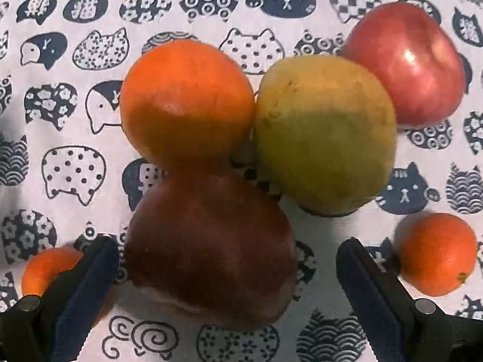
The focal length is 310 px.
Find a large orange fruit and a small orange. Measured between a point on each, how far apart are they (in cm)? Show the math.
Large orange fruit: at (185, 101), depth ≈ 12.5 cm
Small orange: at (437, 250), depth ≈ 11.8 cm
Gap across the image ≈ 13.9 cm
Depth gap = 12.5 - 11.8 = 0.7 cm
Total distance = sqrt(gap across the image^2 + depth gap^2) = sqrt(13.9^2 + 0.7^2) = 13.9 cm
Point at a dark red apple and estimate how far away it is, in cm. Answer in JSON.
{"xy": [210, 248], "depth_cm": 9.7}
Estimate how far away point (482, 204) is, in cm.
15.2
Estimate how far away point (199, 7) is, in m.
0.19
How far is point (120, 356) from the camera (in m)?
0.14
